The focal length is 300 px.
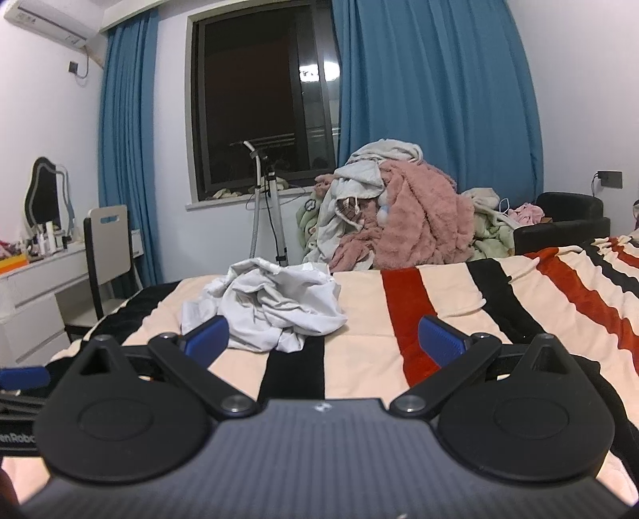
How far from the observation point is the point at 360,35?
1.481 metres

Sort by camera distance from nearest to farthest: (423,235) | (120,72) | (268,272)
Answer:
1. (268,272)
2. (423,235)
3. (120,72)

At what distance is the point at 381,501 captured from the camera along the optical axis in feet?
0.113

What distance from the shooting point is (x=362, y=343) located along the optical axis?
412mm

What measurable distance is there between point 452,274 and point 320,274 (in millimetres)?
323

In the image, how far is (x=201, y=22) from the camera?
1.572 m

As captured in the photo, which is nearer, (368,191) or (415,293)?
(415,293)

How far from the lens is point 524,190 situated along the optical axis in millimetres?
1684

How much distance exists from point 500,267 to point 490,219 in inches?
30.62

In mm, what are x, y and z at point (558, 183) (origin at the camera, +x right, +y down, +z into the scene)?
(1547, -439, 1484)

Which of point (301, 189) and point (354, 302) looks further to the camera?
point (301, 189)

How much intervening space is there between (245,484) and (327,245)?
1291 millimetres

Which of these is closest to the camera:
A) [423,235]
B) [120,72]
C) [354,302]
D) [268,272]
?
[268,272]

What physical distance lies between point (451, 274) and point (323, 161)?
55.81 inches

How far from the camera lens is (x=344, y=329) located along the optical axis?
1.484 ft

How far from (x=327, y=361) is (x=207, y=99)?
1.968 m

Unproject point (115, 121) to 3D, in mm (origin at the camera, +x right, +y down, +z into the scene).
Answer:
(-1457, -889, 1534)

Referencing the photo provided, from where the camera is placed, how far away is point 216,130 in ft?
5.852

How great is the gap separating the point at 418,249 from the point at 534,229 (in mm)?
528

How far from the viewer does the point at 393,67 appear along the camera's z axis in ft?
5.005

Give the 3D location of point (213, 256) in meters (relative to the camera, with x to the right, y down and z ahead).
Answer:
(-0.728, 0.049, 1.823)

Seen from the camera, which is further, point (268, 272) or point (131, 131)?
point (131, 131)

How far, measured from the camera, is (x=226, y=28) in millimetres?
1609
